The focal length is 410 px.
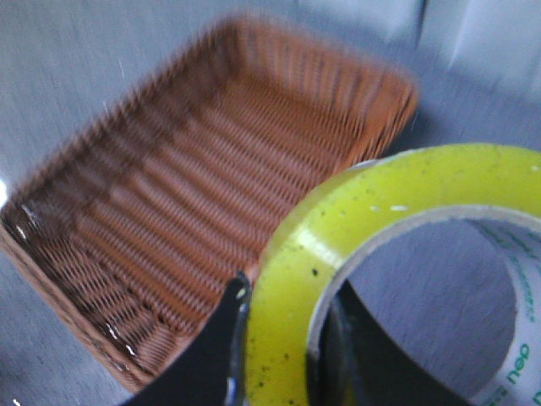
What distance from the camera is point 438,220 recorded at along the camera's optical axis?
0.084m

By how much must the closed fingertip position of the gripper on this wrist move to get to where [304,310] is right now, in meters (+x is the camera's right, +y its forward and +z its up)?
(0.006, -0.032, 0.008)

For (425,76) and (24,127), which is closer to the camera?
(425,76)

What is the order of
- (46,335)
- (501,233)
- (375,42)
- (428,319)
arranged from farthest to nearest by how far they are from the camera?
(375,42), (46,335), (428,319), (501,233)

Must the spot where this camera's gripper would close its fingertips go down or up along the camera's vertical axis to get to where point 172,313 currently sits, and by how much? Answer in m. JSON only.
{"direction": "down", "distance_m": 0.068}

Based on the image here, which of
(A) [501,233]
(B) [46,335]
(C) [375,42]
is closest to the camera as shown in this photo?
(A) [501,233]

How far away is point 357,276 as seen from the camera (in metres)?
0.359

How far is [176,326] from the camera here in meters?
0.342

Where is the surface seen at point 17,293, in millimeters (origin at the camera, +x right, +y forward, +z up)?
(-242, 394, -93)

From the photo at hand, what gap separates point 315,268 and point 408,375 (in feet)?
0.083

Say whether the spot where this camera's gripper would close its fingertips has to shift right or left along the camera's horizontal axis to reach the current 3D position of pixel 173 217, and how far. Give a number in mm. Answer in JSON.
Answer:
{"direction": "left", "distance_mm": 97}

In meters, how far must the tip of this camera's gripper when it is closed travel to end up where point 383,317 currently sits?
0.250

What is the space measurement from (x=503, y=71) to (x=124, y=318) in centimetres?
40.7

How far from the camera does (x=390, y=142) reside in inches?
13.63

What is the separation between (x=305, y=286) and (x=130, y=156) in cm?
37.4

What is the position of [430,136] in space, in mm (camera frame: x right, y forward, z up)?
(157, 416, 58)

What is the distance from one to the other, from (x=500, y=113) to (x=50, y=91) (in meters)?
0.522

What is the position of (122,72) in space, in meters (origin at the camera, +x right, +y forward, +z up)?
(-0.192, 0.527, 0.154)

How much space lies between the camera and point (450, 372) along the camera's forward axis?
314 millimetres

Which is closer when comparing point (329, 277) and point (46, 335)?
point (329, 277)

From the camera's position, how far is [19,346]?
0.371 metres

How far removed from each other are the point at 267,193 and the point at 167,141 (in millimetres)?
129

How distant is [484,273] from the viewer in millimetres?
346

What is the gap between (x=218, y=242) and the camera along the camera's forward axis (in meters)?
0.378

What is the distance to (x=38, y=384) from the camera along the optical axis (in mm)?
352

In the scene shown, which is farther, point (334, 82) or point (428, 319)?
point (334, 82)

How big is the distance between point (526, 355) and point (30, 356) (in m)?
0.386
